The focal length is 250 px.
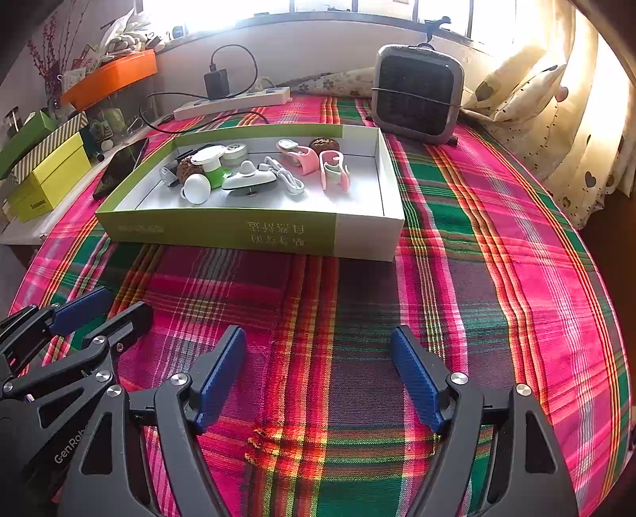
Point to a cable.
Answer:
(286,177)

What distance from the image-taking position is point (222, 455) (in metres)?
0.084

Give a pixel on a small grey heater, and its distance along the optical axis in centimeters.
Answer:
[417, 93], 22.8 centimeters

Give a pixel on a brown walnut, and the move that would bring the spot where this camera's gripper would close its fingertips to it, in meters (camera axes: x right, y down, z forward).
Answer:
[185,169], offset (-0.124, -0.129, 0.065)

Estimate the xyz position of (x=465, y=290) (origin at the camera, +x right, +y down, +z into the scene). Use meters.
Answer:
(0.098, 0.016, 0.138)

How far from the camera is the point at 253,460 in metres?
0.083

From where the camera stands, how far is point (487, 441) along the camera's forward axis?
78mm

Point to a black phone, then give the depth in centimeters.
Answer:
(119, 167), 26.1 centimeters

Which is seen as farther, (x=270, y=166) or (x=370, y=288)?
(x=270, y=166)

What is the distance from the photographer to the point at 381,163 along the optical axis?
0.200 meters

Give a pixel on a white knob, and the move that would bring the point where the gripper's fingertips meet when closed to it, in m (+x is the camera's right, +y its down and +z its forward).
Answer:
(198, 189), offset (-0.099, -0.101, 0.051)

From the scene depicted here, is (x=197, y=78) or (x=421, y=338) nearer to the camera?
(x=421, y=338)

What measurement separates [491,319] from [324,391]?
11.1 cm

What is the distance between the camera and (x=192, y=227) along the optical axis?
145mm

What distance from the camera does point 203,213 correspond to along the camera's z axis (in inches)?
5.34

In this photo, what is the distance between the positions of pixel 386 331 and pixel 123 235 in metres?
0.213

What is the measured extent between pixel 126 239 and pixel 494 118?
2.023ft

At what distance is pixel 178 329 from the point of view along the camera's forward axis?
12.4cm

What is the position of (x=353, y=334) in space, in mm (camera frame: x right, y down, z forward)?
(20, 35, 124)

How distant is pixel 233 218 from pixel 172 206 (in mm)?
108

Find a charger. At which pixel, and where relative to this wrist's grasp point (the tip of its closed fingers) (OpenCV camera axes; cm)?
(216, 85), offset (-20.7, -41.4, 24.4)

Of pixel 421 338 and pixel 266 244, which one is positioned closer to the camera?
pixel 421 338

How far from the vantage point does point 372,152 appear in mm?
234
